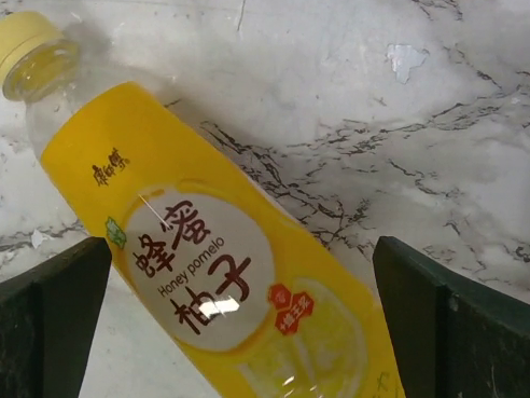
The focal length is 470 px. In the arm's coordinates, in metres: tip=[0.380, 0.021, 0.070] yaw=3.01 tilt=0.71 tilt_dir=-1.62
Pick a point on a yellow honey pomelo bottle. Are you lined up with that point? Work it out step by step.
Yellow honey pomelo bottle: pixel (231, 291)
Going straight down, the gripper lands at: (238, 245)
Gap right in the picture ≈ -0.002 m
Gap up in the picture ≈ -0.011 m
Picture right, in the arm's axes = (cos(yaw), sin(yaw)) = (cos(3.01), sin(3.01)) = (-0.991, 0.131)
Picture up, in the arm's axes = (-sin(yaw), cos(yaw)) = (-0.131, -0.991)
Move = gap right × picture right + gap up × picture up = -0.002 × (-0.991, 0.131) + (-0.011) × (-0.131, -0.991) = (0.003, 0.011) m
Target = tip + move = (0.380, 0.021) + (0.003, 0.011) = (0.383, 0.032) m
Distance to move = √(0.003² + 0.011²) = 0.011 m
Lined up (within 0.02 m)? 0.011 < 0.02, so yes
